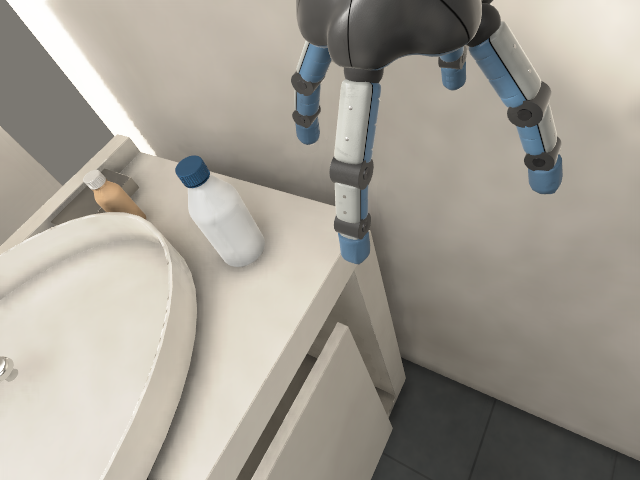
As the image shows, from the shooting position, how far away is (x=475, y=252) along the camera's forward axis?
27.98 inches

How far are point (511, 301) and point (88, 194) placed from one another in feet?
2.637

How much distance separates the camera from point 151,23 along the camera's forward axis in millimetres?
660

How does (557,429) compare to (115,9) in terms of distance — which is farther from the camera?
(557,429)

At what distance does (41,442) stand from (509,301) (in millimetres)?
757

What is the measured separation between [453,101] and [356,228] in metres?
0.333

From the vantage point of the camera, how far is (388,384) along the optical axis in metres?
1.174

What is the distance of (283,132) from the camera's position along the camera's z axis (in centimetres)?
71.3

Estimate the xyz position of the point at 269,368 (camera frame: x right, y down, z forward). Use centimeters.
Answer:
(-6.3, 16.0, 52.6)

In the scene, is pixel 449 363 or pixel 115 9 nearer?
pixel 115 9

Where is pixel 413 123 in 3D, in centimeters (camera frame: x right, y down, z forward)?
(12.3, -15.3, 55.4)

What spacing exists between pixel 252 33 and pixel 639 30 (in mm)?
432

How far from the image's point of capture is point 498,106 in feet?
1.551

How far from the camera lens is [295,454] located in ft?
2.020

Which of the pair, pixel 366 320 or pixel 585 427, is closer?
pixel 366 320

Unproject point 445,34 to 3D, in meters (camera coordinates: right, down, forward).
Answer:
(0.054, -0.088, 0.181)

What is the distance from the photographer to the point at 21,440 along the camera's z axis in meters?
0.545

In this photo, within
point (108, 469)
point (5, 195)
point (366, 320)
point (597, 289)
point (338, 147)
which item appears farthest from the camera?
point (5, 195)

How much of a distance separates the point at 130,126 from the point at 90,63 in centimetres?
16.9

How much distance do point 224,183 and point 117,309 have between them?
0.268 m

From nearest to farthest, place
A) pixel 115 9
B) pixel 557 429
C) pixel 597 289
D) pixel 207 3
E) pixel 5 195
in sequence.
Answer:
pixel 207 3 → pixel 597 289 → pixel 115 9 → pixel 5 195 → pixel 557 429

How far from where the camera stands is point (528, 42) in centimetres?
40.3

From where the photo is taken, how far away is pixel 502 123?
487 millimetres
